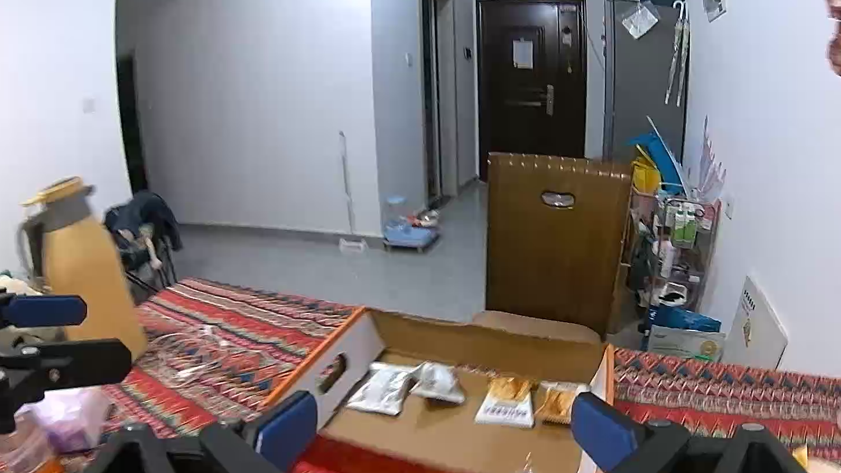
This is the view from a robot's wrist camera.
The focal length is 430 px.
- the wooden chair width across (m): 0.380
- spatial distance the tan thermos jug at (x=83, y=260) to the open cardboard box at (x=352, y=341) (m): 0.445
- camera range to the wooden chair (m): 1.154
- the tan thermos jug depth from viewpoint (m): 0.475
